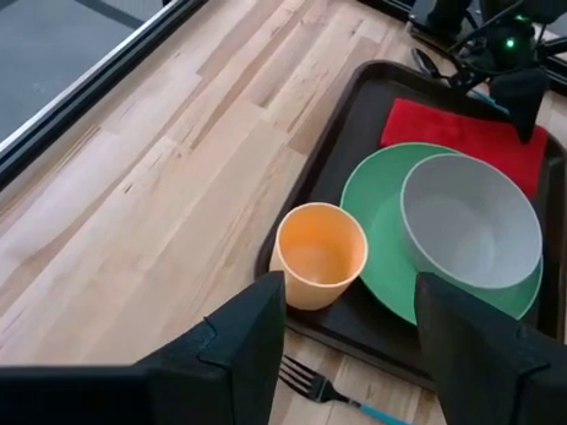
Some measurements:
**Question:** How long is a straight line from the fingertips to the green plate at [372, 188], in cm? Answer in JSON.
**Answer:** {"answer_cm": 40}

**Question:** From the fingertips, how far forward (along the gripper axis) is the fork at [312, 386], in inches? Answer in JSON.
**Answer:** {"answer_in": 8}

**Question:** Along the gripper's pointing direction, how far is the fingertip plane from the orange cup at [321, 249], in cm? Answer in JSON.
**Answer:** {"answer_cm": 31}

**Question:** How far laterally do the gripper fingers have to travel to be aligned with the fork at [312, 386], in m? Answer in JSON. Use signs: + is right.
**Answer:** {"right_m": -0.02}

